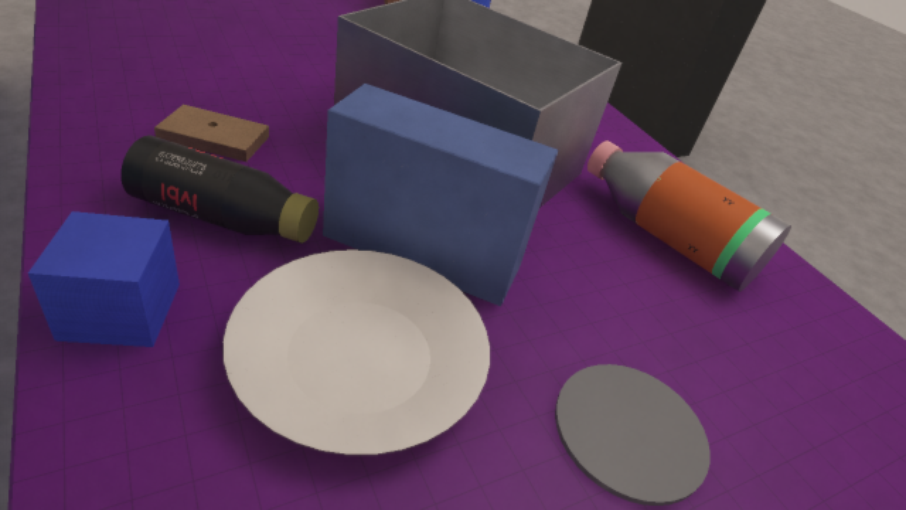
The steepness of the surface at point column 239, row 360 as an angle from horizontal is 27°.
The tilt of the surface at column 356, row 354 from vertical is 90°.
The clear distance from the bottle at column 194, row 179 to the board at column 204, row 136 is 1.7 in.
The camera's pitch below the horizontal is 40°.
